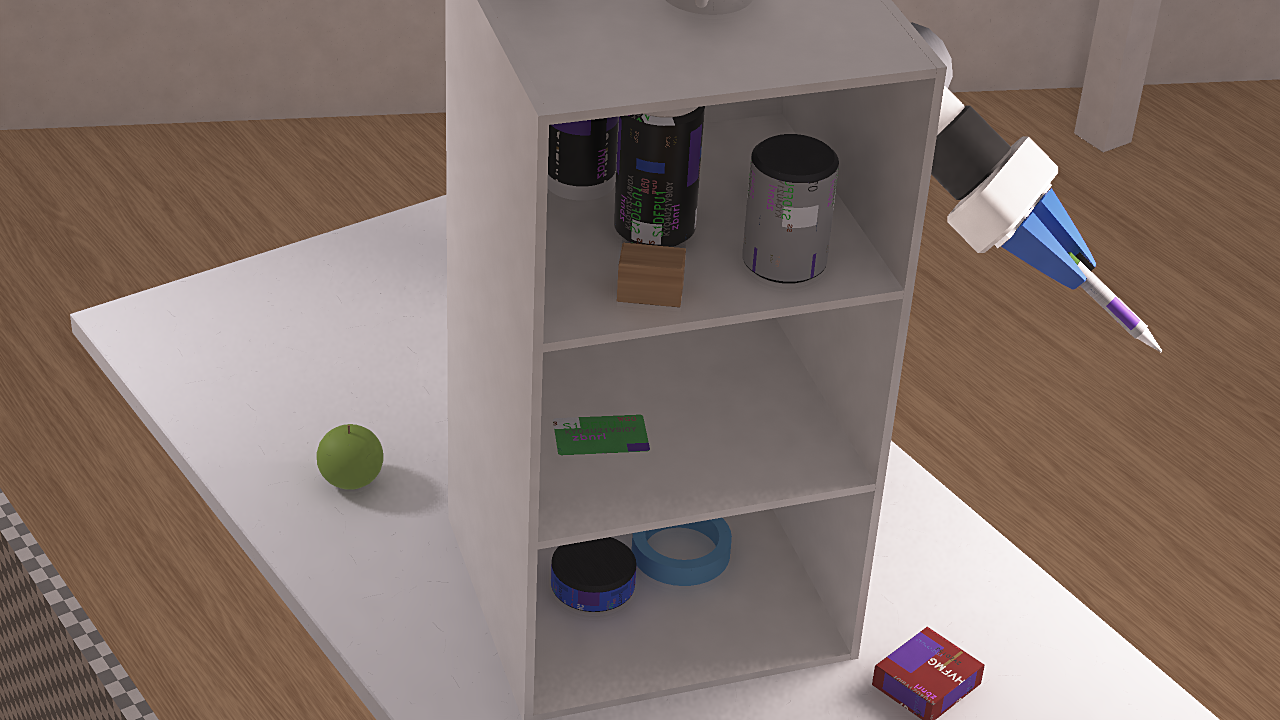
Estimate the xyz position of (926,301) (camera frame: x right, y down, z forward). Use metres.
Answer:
(0.554, -0.113, 4.286)

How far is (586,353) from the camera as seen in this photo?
217.9cm

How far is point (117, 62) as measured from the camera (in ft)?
14.99

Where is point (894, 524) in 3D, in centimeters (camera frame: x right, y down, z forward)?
(26.9, 17.4, 234.3)

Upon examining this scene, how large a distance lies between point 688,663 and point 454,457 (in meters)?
0.32

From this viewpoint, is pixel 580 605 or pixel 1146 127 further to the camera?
pixel 1146 127

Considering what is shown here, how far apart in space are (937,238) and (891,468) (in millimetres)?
2103

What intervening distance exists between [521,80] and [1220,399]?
2638mm

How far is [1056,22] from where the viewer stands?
4.87 m

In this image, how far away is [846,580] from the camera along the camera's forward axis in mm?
2155

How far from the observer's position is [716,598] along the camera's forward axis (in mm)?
2227

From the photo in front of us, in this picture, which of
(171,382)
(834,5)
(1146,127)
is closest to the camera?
(834,5)

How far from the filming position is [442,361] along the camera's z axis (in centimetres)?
253.2

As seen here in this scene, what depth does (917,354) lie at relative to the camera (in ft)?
13.61

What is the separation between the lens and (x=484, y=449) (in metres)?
2.08

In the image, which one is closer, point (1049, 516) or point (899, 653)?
point (899, 653)

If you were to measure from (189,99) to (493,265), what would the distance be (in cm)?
288.1
